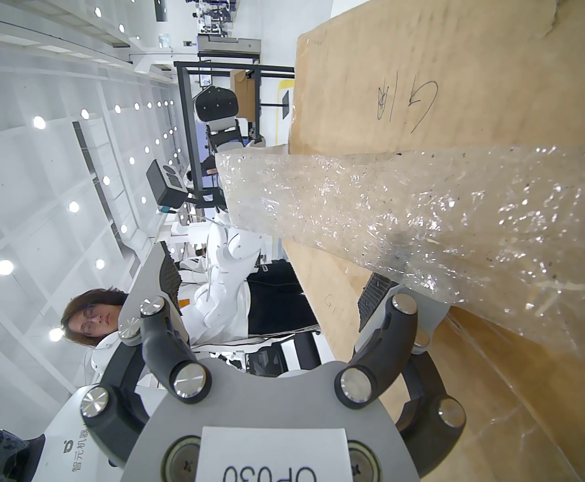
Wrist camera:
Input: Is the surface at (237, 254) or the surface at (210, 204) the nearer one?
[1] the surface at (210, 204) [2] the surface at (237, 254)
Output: [1]
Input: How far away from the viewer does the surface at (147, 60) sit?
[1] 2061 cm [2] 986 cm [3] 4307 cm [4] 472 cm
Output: [4]
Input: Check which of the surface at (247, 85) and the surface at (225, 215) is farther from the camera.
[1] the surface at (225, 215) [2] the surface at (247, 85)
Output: [2]
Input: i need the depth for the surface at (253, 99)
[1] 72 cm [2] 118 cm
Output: [2]
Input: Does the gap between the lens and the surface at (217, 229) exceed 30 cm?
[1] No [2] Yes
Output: [2]
